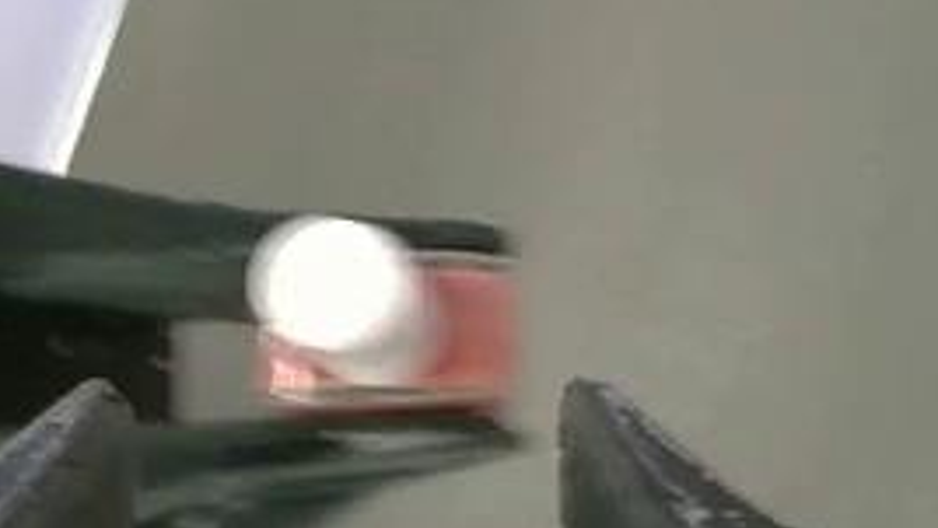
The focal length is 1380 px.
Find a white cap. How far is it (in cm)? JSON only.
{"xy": [337, 284], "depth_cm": 17.1}
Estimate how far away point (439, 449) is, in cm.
19.2
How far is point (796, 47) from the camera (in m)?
0.595
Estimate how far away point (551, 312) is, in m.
0.641
